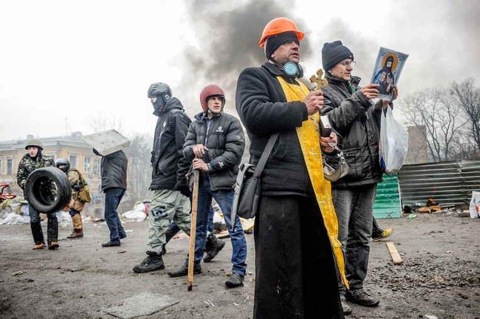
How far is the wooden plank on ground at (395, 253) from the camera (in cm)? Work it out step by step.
Endpoints: (388, 241), (399, 264)
Actual size ≈ 35.0 cm
Apparent size = √((399 − 388)² + (264 − 241)²) = 25 px
Focal length ≈ 330 px
Distance = focal length × actual size ÷ apparent size = 330 × 35.0 ÷ 25 = 462.0 cm
